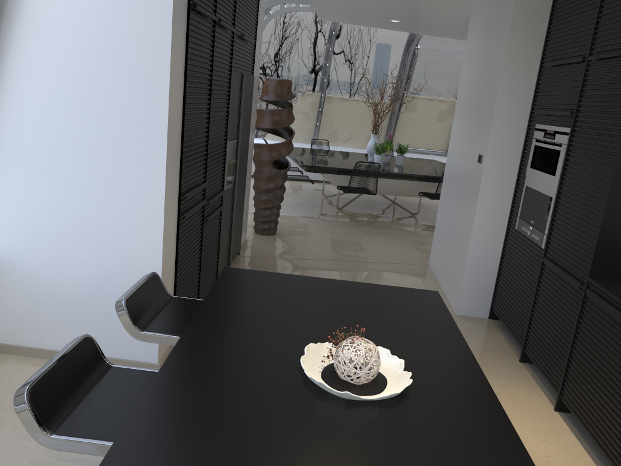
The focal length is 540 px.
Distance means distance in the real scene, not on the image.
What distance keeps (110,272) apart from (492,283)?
121 inches

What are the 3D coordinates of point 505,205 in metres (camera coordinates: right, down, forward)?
(1.59, -0.22, 4.37)

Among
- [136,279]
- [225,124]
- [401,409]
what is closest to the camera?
[401,409]

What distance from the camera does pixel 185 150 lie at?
3178mm

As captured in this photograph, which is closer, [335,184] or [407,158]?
[335,184]

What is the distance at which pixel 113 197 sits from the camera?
2944 mm

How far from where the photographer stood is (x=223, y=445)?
126 cm

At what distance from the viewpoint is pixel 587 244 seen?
10.2ft

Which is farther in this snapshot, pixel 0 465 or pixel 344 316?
pixel 0 465

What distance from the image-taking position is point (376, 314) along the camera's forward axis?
2.15m

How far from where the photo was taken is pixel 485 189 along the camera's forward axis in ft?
14.3

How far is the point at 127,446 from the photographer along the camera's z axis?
122 cm

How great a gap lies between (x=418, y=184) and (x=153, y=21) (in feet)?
19.4

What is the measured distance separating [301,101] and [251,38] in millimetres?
5876

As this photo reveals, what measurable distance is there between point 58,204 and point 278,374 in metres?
1.97

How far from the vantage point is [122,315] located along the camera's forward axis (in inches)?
79.5

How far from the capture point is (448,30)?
839 cm

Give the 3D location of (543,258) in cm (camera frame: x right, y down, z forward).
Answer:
(157, 17, 361)

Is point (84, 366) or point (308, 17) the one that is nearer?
point (84, 366)

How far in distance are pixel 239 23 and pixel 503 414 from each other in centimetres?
369

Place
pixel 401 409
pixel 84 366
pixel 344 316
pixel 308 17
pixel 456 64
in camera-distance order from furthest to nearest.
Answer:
pixel 456 64 > pixel 308 17 > pixel 344 316 > pixel 84 366 > pixel 401 409

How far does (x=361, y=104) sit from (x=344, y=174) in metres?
3.80

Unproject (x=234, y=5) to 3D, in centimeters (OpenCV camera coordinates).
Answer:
(-56, -170, 402)
